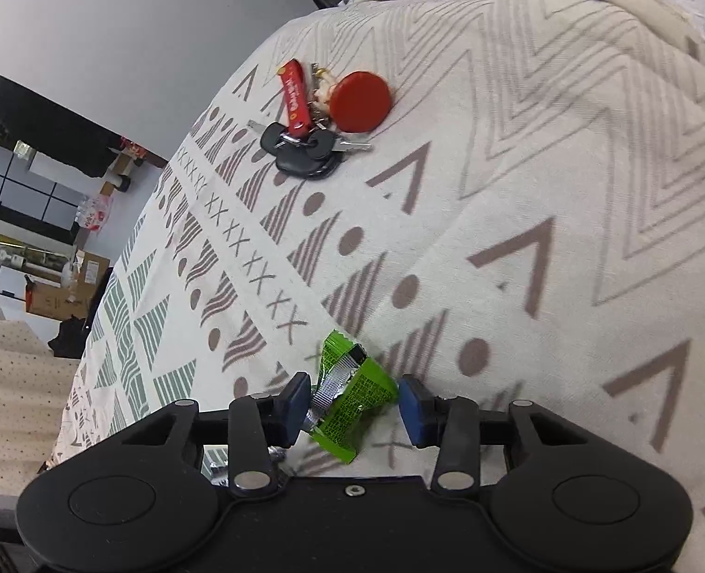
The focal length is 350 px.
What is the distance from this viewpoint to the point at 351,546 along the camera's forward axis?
0.134 ft

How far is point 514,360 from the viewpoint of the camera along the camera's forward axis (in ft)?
0.428

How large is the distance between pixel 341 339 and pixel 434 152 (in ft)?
0.362

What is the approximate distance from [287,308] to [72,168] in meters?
2.496

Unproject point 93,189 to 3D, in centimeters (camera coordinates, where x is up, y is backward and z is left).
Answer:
(69.4, -186.7, 181.2)

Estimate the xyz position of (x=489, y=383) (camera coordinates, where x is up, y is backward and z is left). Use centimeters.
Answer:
(-4.0, -13.4, -5.8)

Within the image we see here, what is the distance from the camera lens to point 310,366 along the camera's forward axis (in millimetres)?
188

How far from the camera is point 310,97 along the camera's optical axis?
0.771 ft

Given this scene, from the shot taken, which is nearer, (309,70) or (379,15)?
(379,15)

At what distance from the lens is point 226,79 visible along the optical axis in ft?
3.635

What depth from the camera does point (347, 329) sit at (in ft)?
0.592

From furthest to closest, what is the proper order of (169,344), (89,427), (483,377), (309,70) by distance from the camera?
(89,427)
(169,344)
(309,70)
(483,377)

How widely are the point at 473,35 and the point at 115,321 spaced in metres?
0.485

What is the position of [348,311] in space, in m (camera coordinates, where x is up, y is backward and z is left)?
(-0.013, -0.182, 0.002)

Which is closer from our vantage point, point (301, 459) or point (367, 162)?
point (301, 459)

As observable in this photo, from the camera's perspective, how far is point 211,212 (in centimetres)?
28.4

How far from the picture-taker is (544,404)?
0.389 feet

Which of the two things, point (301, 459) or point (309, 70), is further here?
point (309, 70)

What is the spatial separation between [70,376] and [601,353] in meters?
1.087

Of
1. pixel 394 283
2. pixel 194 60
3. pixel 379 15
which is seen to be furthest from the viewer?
pixel 194 60

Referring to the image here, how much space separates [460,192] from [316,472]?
166mm

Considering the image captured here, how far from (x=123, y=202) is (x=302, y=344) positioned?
2.202 metres

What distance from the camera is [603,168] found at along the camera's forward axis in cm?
11.6
